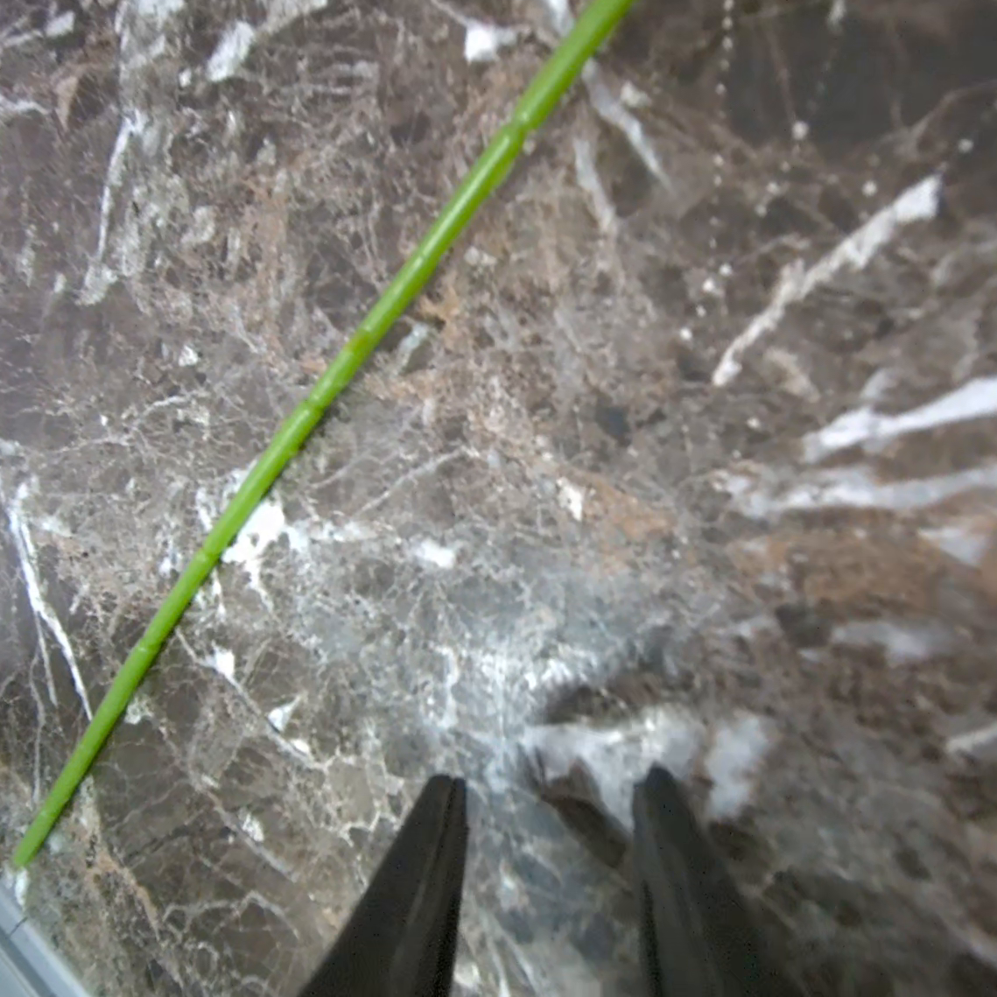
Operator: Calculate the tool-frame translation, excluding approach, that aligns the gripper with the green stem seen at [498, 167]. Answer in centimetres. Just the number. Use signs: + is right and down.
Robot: (-0.9, -8.6)
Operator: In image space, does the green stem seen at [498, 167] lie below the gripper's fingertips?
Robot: no
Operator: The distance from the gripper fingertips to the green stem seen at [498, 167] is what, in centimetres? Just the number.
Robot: 10.6
